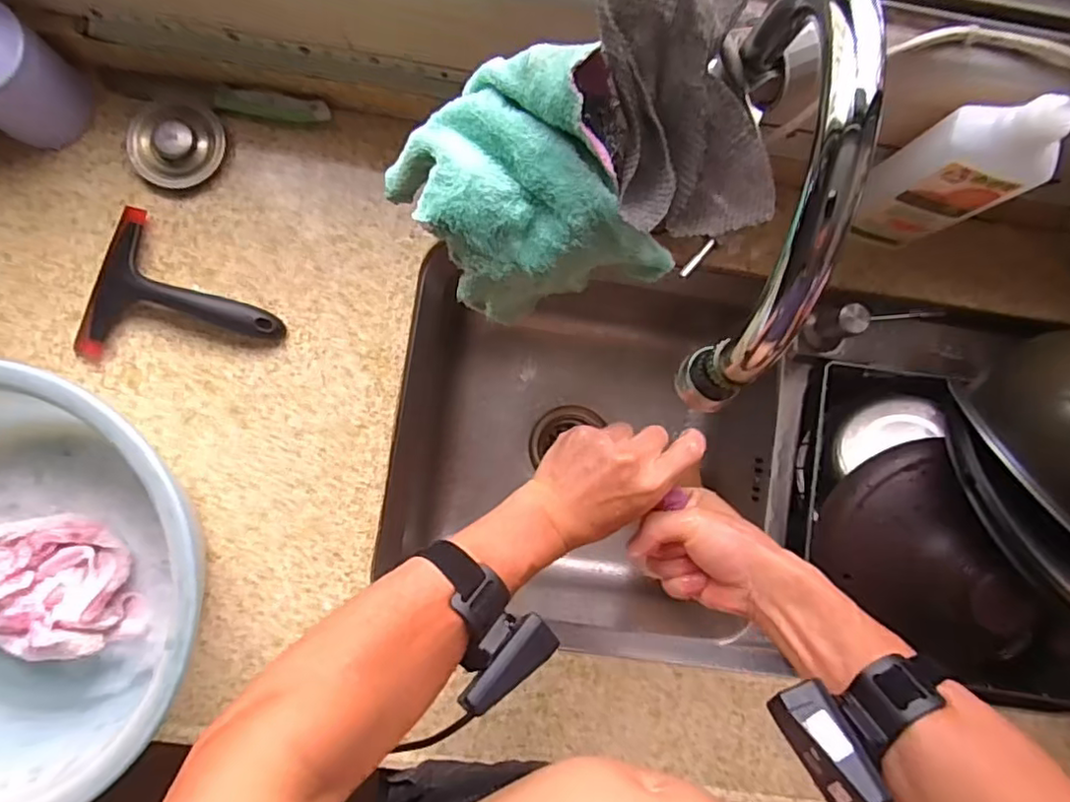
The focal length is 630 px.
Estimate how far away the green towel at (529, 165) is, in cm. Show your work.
Opposite edges: (494, 57), (577, 291)
Real size ≈ 15.0 cm
Size in the image = √((577 - 494)² + (291 - 57)²) = 248 px
Depth = focal length × real size / size in the image = 630 × 15.0 / 248 = 38.1 cm
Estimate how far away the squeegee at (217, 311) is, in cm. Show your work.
Opposite edges: (76, 332), (287, 331)
Real size ≈ 18.5 cm
Size in the image = √((287 - 76)² + (332 - 331)²) = 211 px
Depth = focal length × real size / size in the image = 630 × 18.5 / 211 = 55.2 cm
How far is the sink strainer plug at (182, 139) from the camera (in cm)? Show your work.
Opposite edges: (125, 144), (227, 144)
Real size ≈ 9.1 cm
Size in the image = 227 - 125 = 102 px
Depth = focal length × real size / size in the image = 630 × 9.1 / 102 = 56.2 cm
